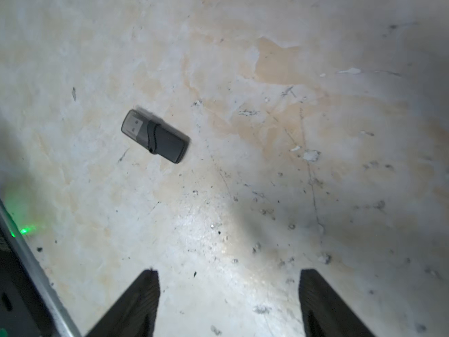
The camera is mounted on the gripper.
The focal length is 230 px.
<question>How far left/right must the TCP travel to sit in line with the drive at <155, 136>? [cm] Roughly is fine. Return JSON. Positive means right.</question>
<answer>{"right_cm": -5}</answer>
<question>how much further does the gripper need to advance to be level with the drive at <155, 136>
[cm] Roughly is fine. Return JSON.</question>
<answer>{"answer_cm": 9}</answer>
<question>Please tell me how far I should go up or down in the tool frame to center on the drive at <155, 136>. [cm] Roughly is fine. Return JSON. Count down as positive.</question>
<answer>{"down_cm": -2}</answer>
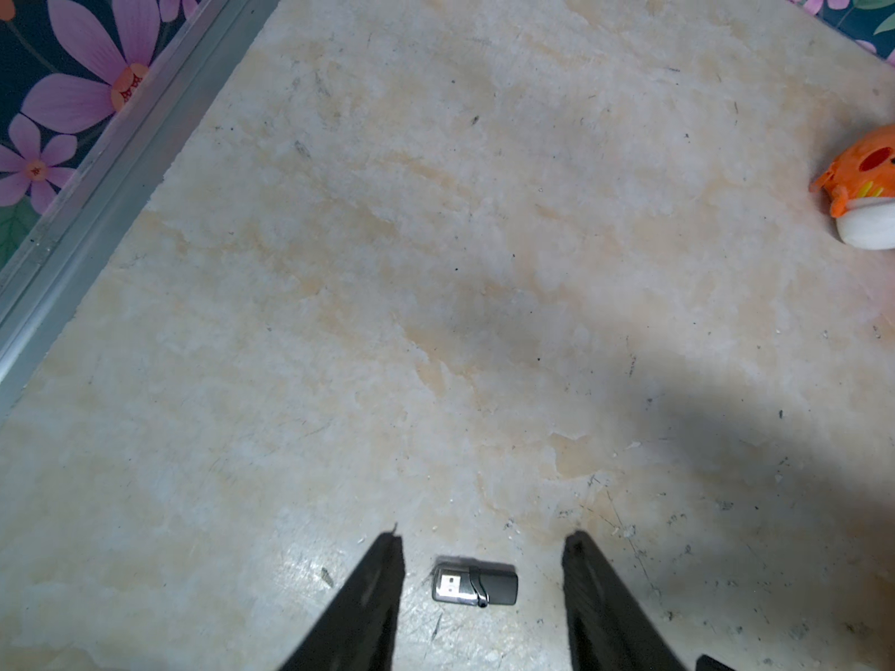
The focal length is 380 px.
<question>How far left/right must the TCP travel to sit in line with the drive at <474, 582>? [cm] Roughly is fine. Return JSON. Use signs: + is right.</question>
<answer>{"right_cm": -1}</answer>
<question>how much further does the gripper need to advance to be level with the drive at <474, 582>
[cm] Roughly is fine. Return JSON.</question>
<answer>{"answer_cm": 8}</answer>
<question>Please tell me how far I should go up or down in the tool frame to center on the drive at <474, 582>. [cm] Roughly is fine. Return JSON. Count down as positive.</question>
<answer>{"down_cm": 15}</answer>
